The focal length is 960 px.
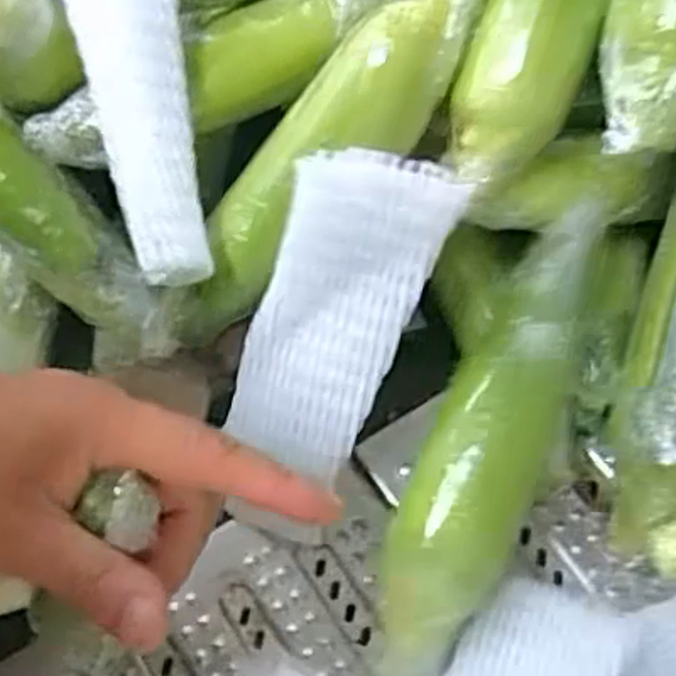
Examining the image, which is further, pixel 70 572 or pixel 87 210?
pixel 87 210

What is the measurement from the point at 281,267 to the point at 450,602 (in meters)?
0.174

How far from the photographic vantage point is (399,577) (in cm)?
45.7

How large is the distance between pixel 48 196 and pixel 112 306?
0.066m

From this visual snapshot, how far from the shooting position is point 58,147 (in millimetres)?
478

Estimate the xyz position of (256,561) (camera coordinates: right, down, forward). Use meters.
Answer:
(-0.045, 0.120, 0.515)

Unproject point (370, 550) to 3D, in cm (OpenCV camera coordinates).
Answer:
(1.7, 11.4, 52.0)

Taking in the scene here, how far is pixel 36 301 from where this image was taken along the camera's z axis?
52.2 cm

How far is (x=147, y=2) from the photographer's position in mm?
452

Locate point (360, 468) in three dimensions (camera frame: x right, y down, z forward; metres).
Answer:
(0.012, 0.073, 0.539)

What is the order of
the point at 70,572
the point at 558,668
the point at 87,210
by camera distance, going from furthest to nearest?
1. the point at 87,210
2. the point at 558,668
3. the point at 70,572

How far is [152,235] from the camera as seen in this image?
43.1 cm

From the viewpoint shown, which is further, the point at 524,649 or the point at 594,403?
the point at 594,403

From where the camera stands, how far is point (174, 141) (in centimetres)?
43.9

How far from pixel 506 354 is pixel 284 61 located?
0.182 meters

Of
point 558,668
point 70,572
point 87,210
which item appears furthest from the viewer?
point 87,210

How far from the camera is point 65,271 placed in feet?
1.610

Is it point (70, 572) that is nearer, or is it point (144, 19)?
point (70, 572)

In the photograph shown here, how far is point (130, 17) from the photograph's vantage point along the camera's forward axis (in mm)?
450

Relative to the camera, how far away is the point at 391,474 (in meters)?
0.535

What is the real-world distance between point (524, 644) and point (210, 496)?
7.72 inches

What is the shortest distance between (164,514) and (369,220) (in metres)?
0.178

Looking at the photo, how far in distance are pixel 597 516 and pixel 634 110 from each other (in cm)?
22.0
